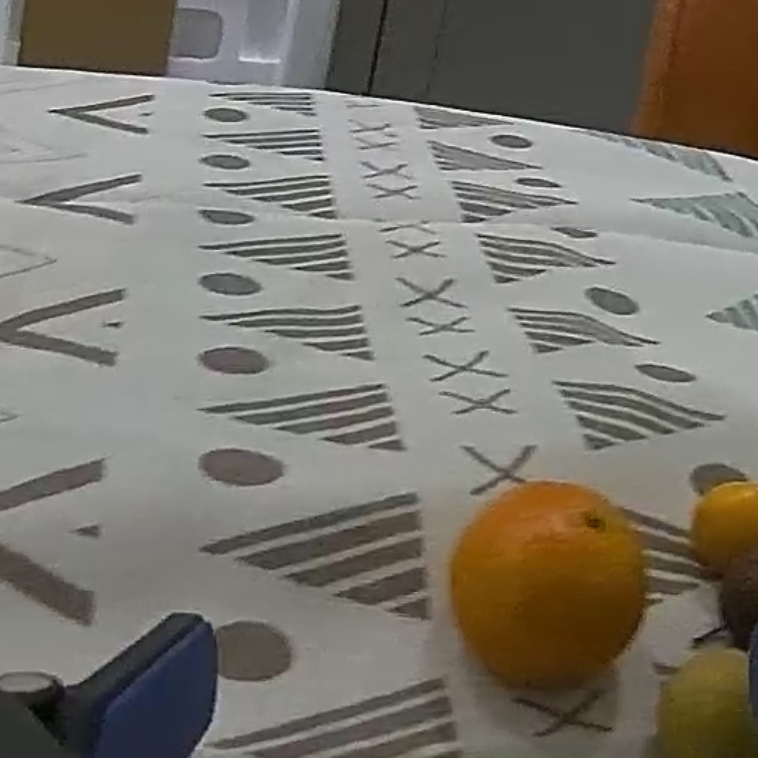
Q1. Looking through the camera, which side of the large orange at x=550, y=582 does the small yellow fruit at x=707, y=730 not sit on, right or left?
[a] right [b] left
A1. [b]

Q2. If the small yellow fruit at x=707, y=730 and the large orange at x=550, y=582 exchange spots in this image, where does the large orange at x=550, y=582 sit relative to the small yellow fruit at x=707, y=730, right or left?
[a] left [b] right
A2. [b]

Q3. Treated as a south-up map, would the small yellow fruit at x=707, y=730 lie to the north of the large orange at x=550, y=582?
[a] no [b] yes
A3. [b]

